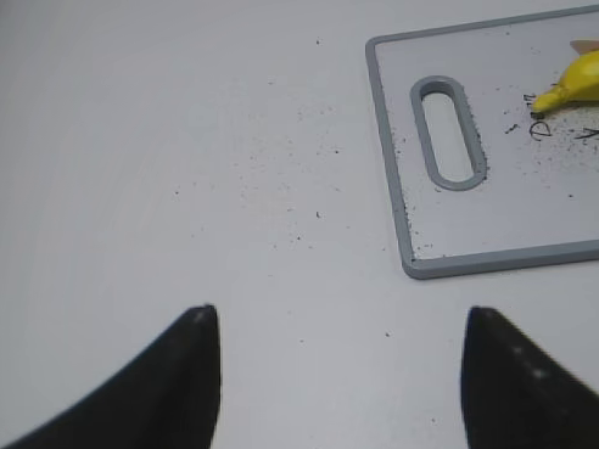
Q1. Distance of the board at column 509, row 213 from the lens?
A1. approx. 0.378 m

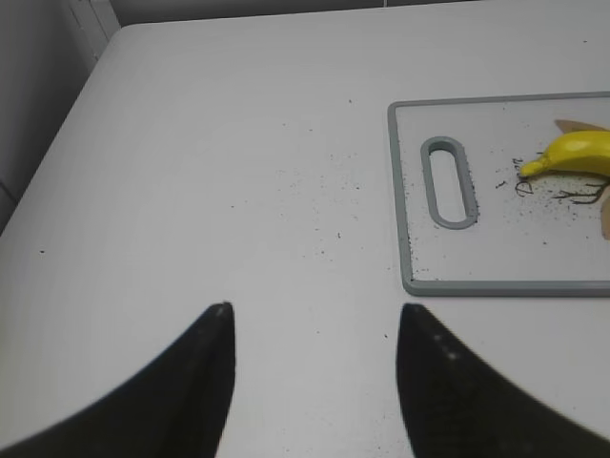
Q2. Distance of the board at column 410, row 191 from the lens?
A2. approx. 0.427 m

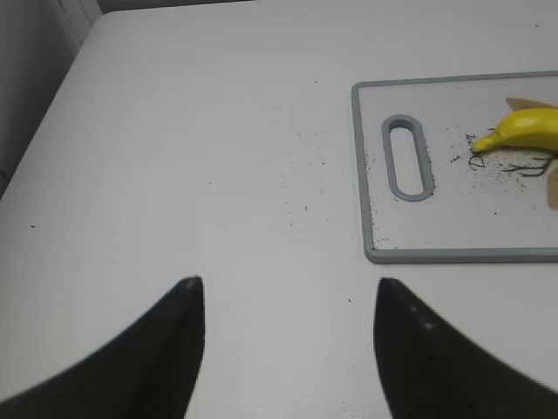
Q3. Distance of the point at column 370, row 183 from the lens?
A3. approx. 0.410 m

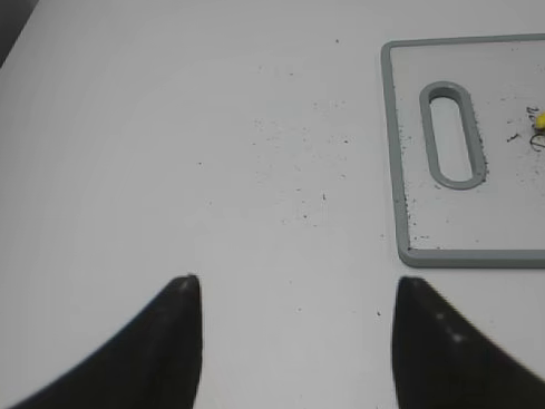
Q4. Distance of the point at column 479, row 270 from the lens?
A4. approx. 0.361 m

